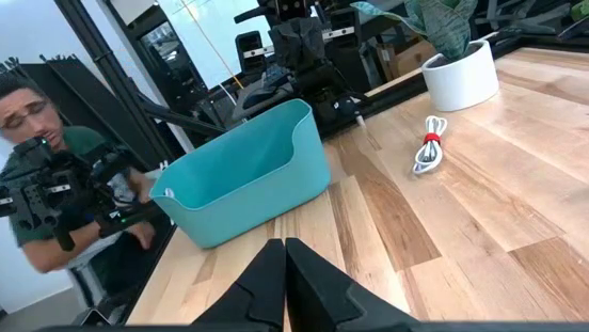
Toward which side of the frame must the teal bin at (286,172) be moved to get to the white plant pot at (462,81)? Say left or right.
right
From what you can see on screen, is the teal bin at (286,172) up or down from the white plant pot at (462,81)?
down
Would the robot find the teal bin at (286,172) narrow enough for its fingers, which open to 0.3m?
yes
